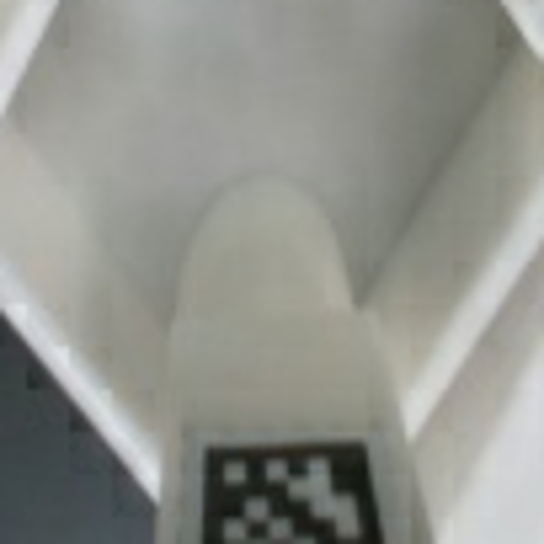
Tell me how far into the scene pixel (x=536, y=338) sits, measured from the camera. Use a full sentence. -> The range from the camera to pixel (x=536, y=338) is 0.133 m.
What depth does the camera see pixel (x=253, y=226) at? Use a full sentence. -> Pixel (x=253, y=226) sits 0.145 m from the camera.
Estimate how far from the lens pixel (x=162, y=56) is. Use a full sentence. -> Pixel (x=162, y=56) is at a depth of 0.145 m.
camera to pixel (x=493, y=18) distance pls
Use a full sentence. -> Seen from the camera, pixel (x=493, y=18) lies at a depth of 0.148 m.
How far are pixel (x=493, y=18) and pixel (x=429, y=216) from each other? Use a full sentence. -> As the crow flies, pixel (x=493, y=18) to pixel (x=429, y=216) is 0.022 m.
